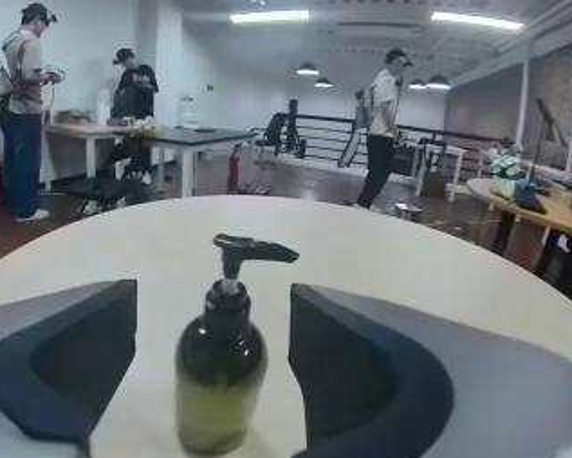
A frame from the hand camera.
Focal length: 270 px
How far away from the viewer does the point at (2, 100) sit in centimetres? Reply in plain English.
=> In this image, the depth of the point at (2, 100) is roughly 97.8 centimeters.
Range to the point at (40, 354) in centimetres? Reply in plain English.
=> The distance from the camera to the point at (40, 354) is 4.5 centimeters.
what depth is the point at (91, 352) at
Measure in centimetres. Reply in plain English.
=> The camera's distance to the point at (91, 352) comes out to 6.6 centimeters.
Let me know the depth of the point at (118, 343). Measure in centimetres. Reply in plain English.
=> In camera coordinates, the point at (118, 343) has a depth of 7.9 centimeters.
